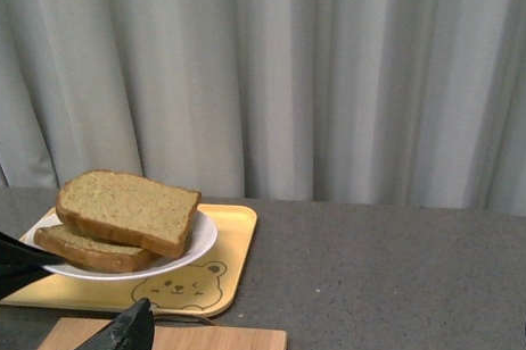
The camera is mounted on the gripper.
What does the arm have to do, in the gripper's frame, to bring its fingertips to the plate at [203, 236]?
left: 10.8cm / down: 20.6cm / forward: 33.9cm
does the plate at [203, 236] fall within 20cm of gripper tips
no
